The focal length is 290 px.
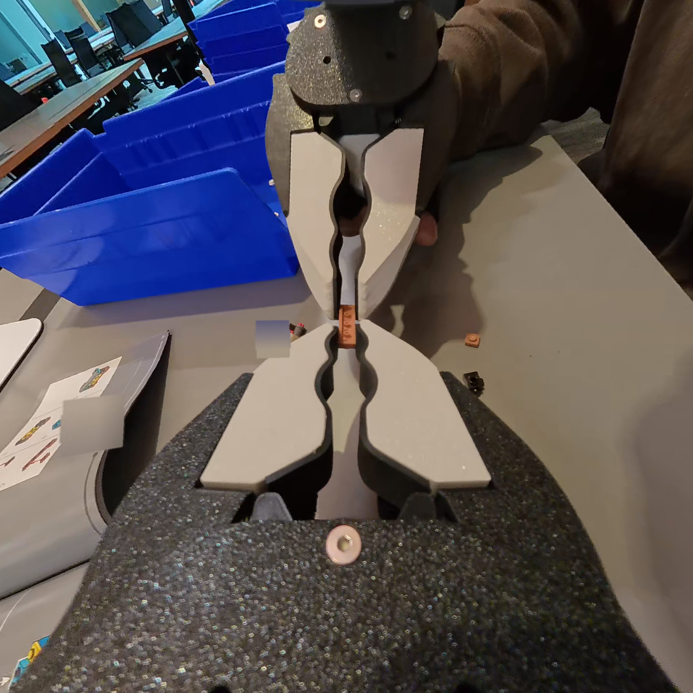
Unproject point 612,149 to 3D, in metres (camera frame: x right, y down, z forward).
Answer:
(0.218, -0.161, 0.238)

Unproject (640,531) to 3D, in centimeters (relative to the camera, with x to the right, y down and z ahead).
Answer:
(12.4, 7.8, 12.3)

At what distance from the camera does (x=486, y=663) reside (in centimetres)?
3.8

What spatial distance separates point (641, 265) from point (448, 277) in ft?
0.39

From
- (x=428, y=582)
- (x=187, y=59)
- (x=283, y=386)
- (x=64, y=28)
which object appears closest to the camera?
(x=428, y=582)

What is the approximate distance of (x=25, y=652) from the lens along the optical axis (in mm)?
134

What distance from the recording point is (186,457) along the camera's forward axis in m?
0.07

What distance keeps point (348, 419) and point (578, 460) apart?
11.9cm

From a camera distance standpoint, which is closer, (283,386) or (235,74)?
(283,386)

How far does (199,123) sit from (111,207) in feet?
0.66

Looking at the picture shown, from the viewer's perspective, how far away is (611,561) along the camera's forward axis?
0.12m

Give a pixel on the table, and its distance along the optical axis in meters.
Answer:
[543, 300], 0.192 meters

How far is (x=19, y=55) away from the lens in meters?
4.37

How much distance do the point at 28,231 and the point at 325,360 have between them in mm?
293

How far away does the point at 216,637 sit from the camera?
0.132 feet

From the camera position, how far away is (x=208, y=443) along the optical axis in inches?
2.83

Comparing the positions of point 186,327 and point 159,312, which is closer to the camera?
point 186,327

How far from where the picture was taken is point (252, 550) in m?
0.05

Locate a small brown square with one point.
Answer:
[472, 340]
